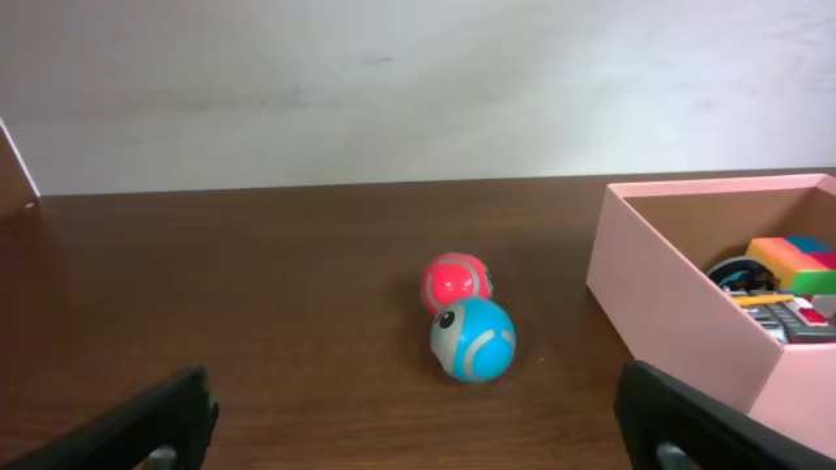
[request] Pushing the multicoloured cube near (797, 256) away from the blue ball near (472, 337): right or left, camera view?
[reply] right
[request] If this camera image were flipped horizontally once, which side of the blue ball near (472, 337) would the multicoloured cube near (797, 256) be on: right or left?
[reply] left
